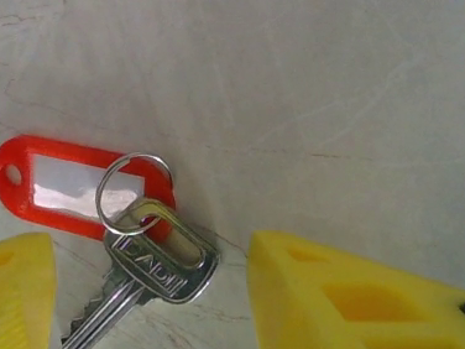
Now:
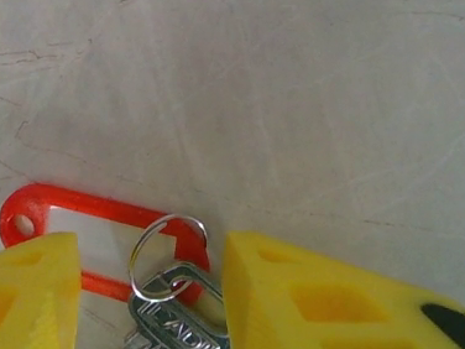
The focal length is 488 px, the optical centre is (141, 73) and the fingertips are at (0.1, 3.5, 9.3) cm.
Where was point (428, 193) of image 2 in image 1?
[370, 125]
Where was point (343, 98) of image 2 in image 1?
[287, 39]
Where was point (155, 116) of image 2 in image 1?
[122, 67]
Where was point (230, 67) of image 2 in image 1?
[186, 17]
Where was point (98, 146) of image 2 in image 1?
[75, 98]
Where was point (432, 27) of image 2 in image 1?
out of view
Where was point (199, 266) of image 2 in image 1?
[167, 204]
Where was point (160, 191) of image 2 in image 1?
[130, 136]
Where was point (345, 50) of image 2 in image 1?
out of view
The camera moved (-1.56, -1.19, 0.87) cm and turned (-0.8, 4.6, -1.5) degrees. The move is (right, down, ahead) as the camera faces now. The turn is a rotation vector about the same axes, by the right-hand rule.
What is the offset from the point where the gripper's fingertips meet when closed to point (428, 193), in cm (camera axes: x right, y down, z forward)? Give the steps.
In image 1: (370, 125)
Lens distortion: small
Without the rotation = (370, 125) rotated by (0.8, -4.6, 1.5) degrees = (322, 122)
Parallax in x = 322 - 428 = -106 px
Pixels from centre = 322 - 141 = 181 px
Depth = (focal length * move right - pixels from centre * move ahead) / parallax = (488 * (-1.56) - 181 * 0.87) / (-106) = (-761.28 - 157.47) / (-106) = -918.75 / (-106) = 8.7 cm
Right of the camera = (x - centre x) * depth / focal length = (428 - 141) * 8.7 / 488 = 5.1 cm
Down from the camera = (y - centre y) * depth / focal length = (193 - 73) * 8.7 / 488 = 2.1 cm
Offset = (right, down, depth) - fingertips = (5.1, 2.1, 8.7) - (0.1, 3.5, 9.3) = (5.0, -1.4, -0.6) cm
Would closing now pinch that exact spot? no
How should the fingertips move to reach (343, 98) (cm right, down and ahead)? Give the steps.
In image 1: (287, 39)
Lens distortion: small
Without the rotation = (287, 39) rotated by (0.8, -4.6, 1.5) degrees = (246, 36)
Parallax in x = 246 - 343 = -97 px
Pixels from centre = 246 - 141 = 105 px
Depth = (focal length * move right - pixels from centre * move ahead) / parallax = (488 * (-1.56) - 105 * 0.87) / (-97) = (-761.28 - 91.35) / (-97) = -852.63 / (-97) = 8.8 cm
Right of the camera = (x - centre x) * depth / focal length = (343 - 141) * 8.8 / 488 = 3.6 cm
Down from the camera = (y - centre y) * depth / focal length = (98 - 73) * 8.8 / 488 = 0.5 cm
Offset = (right, down, depth) - fingertips = (3.6, 0.5, 8.8) - (0.1, 3.5, 9.3) = (3.5, -3.0, -0.5) cm
Would closing now pinch that exact spot? no
